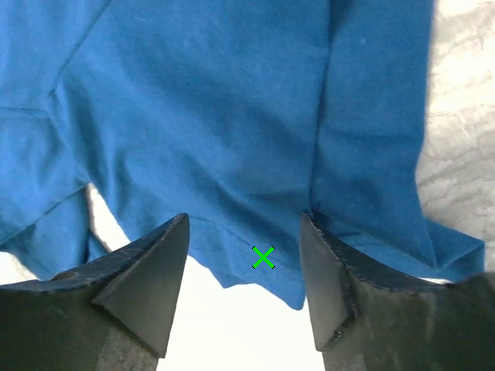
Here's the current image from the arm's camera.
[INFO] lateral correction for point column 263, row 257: right
